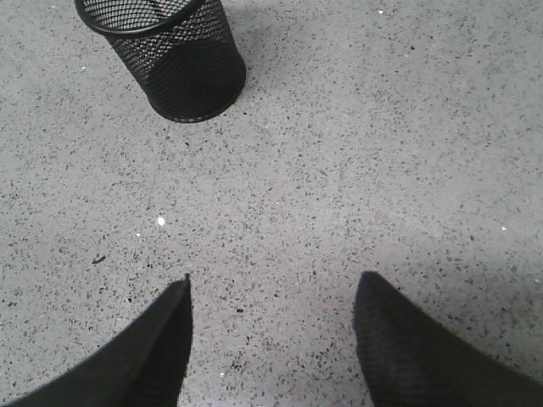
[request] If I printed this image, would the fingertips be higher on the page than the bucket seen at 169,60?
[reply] no
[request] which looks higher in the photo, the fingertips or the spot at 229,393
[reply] the fingertips
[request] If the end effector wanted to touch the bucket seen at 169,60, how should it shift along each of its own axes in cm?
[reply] 6.4 centimetres left, 5.8 centimetres up and 17.4 centimetres forward
